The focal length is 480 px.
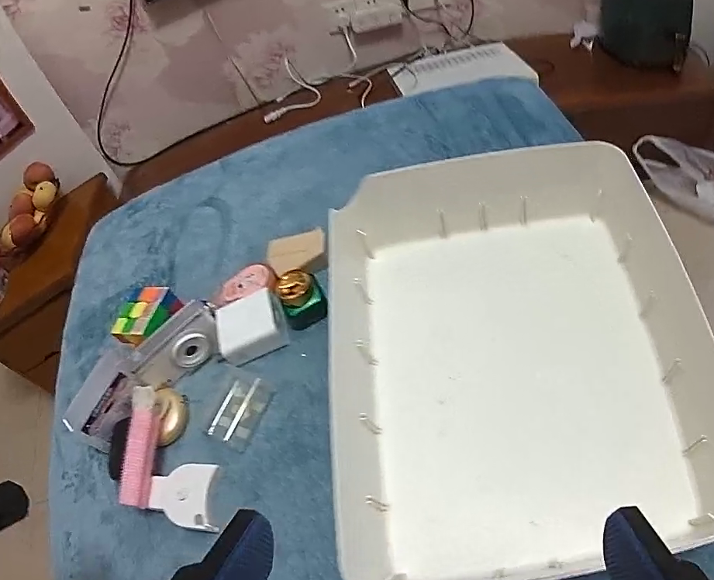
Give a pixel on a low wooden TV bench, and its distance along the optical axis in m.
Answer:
[627,85], 1.007 m

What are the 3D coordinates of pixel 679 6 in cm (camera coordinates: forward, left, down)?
(85.4, -74.6, -78.6)

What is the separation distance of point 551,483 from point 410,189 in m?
0.257

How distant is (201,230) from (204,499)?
0.323 metres

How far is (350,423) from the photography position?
0.296 m

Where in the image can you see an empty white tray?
(526, 372)

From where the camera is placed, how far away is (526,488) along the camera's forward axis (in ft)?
0.940

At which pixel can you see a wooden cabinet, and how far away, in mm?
(38, 295), 966 mm

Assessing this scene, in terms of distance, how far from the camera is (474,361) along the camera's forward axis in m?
0.353

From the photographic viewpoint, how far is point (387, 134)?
55.7cm

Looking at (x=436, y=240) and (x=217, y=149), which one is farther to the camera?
(x=217, y=149)

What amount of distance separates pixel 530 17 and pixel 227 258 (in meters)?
1.201

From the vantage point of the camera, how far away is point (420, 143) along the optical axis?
20.82 inches

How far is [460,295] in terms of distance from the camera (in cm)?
39.2

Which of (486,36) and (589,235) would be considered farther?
(486,36)

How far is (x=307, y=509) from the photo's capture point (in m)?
0.326

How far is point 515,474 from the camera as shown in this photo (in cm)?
29.4

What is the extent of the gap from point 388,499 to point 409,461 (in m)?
0.032

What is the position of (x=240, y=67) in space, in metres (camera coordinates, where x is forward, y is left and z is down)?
(1.203, 0.339, -0.625)

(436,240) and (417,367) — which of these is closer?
(417,367)

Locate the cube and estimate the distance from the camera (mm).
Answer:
(148, 314), 416 mm
